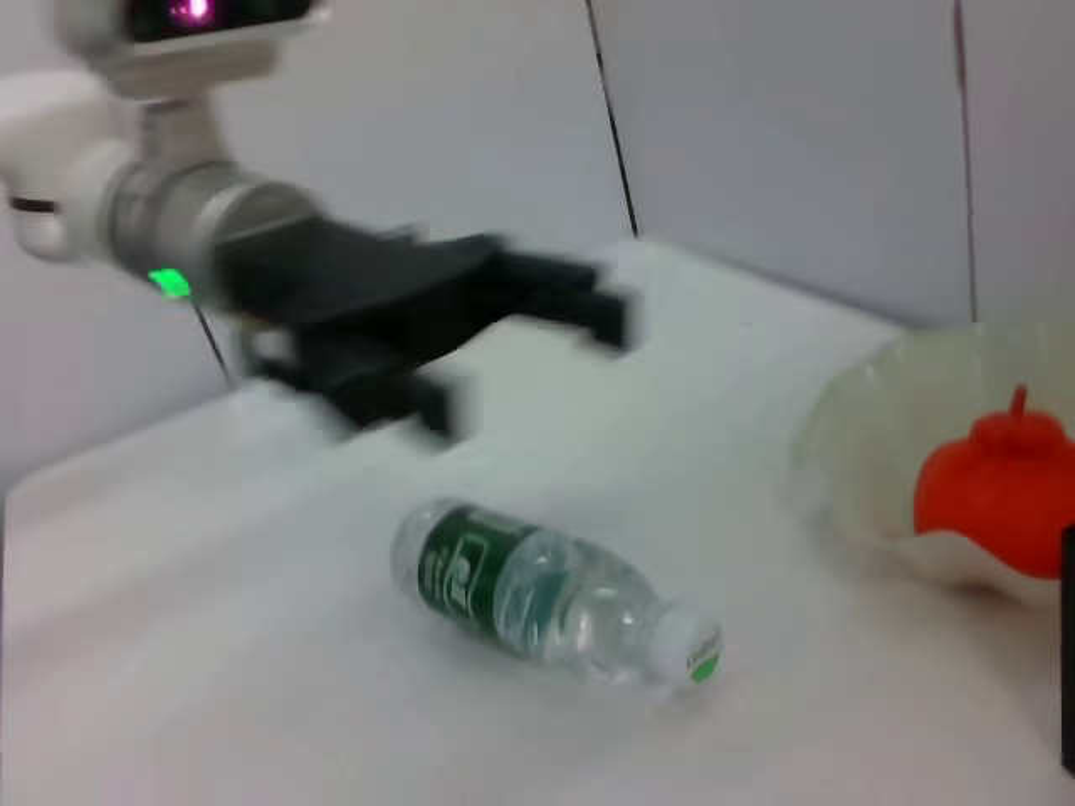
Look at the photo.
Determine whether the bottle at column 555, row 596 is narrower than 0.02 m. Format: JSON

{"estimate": false}

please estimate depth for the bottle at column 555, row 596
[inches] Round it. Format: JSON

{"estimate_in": 17}

